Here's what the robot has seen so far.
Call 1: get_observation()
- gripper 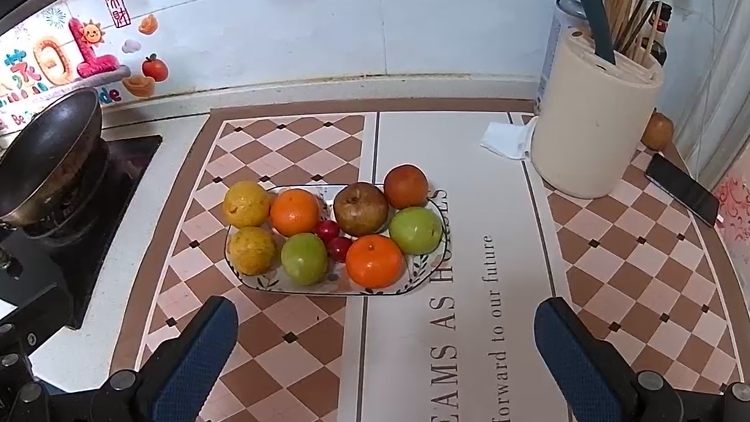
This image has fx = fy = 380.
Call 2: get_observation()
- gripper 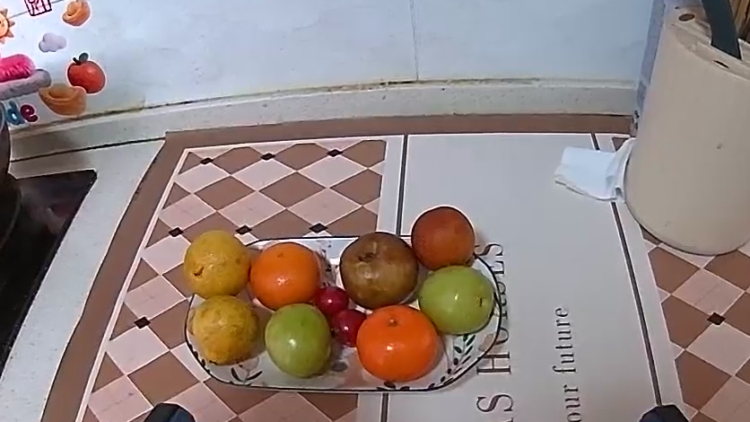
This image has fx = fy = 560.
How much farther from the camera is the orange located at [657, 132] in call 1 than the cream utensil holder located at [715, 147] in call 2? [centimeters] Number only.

10.3

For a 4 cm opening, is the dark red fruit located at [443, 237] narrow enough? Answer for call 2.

nope

